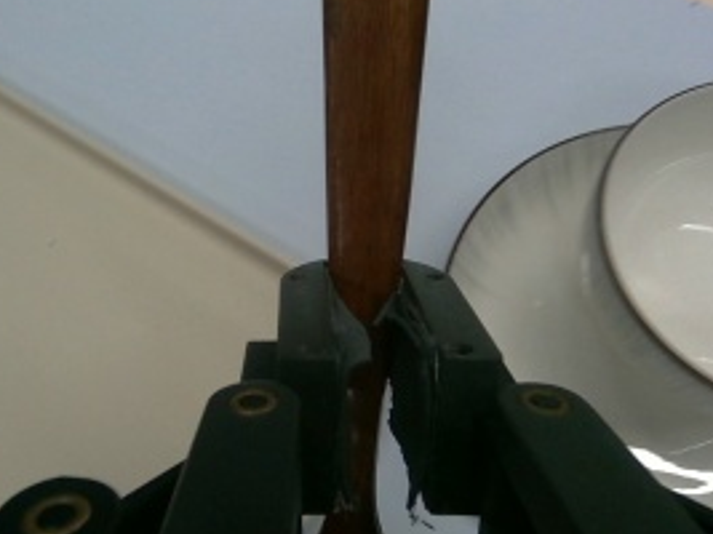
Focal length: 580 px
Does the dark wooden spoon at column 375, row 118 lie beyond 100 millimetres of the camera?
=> No
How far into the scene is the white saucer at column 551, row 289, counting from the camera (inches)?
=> 9.8 inches
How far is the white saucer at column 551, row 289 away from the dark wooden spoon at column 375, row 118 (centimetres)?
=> 18.6 centimetres
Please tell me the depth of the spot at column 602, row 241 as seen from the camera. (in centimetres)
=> 18.3 centimetres
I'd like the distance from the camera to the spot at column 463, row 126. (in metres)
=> 0.291 metres
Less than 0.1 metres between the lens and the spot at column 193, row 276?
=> No
